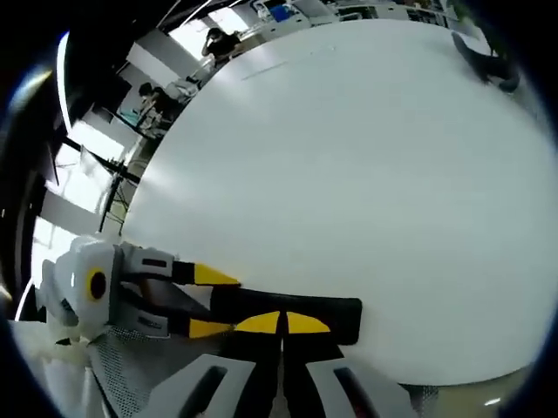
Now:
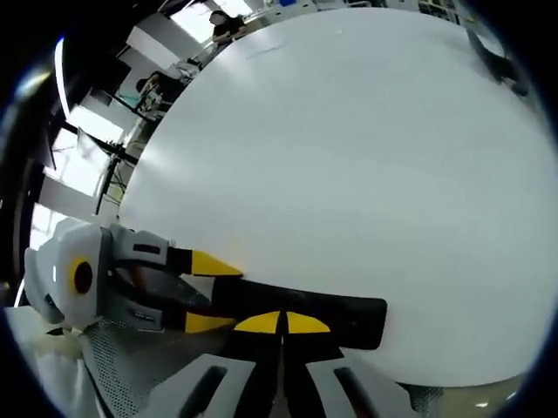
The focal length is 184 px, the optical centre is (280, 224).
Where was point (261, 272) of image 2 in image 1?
[258, 280]
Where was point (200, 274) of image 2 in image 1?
[202, 284]
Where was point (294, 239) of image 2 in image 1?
[287, 247]
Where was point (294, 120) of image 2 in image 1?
[285, 137]
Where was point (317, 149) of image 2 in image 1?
[307, 163]
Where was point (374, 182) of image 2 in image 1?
[360, 190]
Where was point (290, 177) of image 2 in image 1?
[283, 190]
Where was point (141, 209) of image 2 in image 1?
[145, 225]
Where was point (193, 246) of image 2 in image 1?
[195, 260]
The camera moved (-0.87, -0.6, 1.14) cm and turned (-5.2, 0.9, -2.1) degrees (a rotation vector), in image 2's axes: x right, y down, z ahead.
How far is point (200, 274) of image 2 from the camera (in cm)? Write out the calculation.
In image 1: (202, 284)
Lens distortion: too large to triangulate
Estimated depth ≈ 13.5 cm
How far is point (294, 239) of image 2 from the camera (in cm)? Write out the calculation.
In image 1: (287, 247)
Lens distortion: small
Without the rotation = (287, 247) rotated by (5.2, -0.9, 2.1) degrees = (284, 230)
Disparity in x = 284 - 294 = -10 px
Pixels from centre = 284 - 280 = 4 px
Depth = (focal length * move right - pixels from centre * move ahead) / disparity = (184 * (-0.87) - 4 * 1.14) / (-10) = (-160.08 - 4.56) / (-10) = -164.64 / (-10) = 16.5 cm
